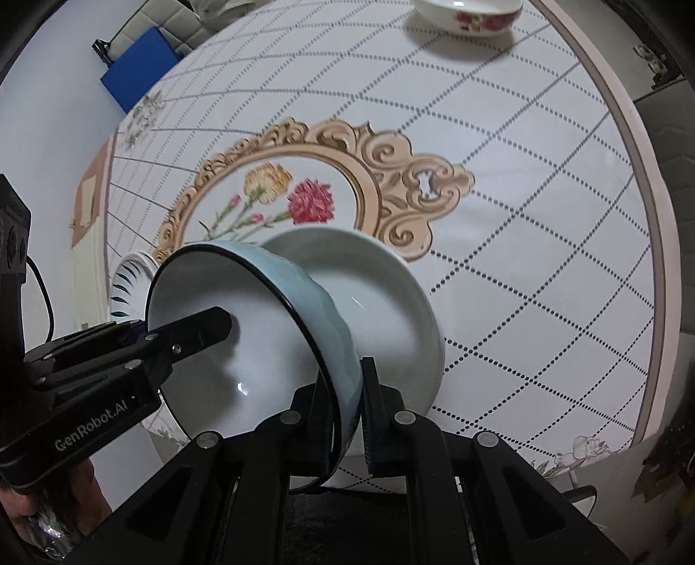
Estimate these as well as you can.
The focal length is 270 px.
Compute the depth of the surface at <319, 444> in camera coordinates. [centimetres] 6.6 cm
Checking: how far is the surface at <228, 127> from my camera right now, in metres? 0.240 m
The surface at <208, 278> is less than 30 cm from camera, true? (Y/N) Y
